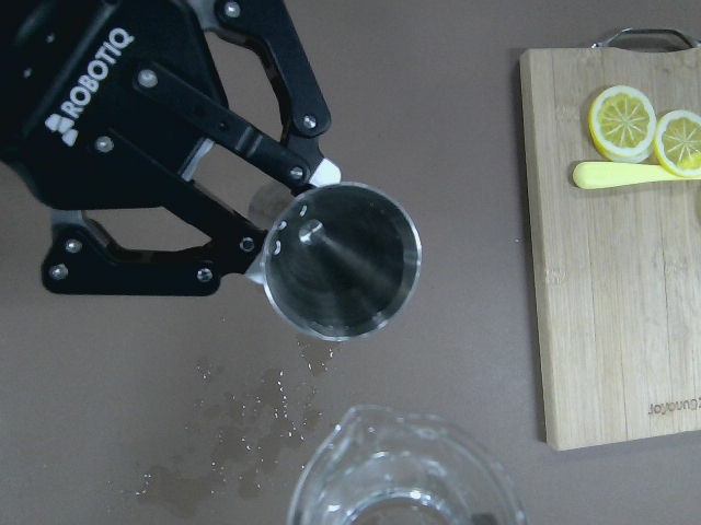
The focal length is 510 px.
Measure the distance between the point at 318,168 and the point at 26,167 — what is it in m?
0.09

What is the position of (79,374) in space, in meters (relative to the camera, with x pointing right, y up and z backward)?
(-0.201, -0.084, -0.373)

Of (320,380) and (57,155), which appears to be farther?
(320,380)

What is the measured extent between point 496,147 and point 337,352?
214 mm

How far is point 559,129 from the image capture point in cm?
41.0

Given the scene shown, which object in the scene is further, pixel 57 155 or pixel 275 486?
pixel 275 486

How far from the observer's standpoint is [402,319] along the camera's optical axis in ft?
1.35

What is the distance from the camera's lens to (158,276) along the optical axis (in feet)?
0.56

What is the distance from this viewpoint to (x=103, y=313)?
14.77 inches

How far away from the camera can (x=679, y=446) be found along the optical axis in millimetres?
449

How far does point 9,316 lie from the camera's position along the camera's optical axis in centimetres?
36.5

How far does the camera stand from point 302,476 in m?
0.40

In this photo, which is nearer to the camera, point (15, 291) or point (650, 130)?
point (15, 291)

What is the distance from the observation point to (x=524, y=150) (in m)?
0.42

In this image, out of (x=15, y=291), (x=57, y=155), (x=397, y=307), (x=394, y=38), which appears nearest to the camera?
(x=57, y=155)

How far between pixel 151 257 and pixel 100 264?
0.02m

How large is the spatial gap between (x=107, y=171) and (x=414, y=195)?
28.6 cm

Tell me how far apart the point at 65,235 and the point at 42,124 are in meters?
0.04

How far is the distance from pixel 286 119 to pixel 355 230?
4.8cm

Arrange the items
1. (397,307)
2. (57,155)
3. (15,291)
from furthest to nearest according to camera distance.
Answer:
(15,291) → (397,307) → (57,155)

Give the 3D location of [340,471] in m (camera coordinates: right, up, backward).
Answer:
(-0.009, -0.168, -0.402)

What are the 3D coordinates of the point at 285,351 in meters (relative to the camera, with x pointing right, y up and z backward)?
(-0.052, -0.071, -0.396)

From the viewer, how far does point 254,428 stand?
1.288ft
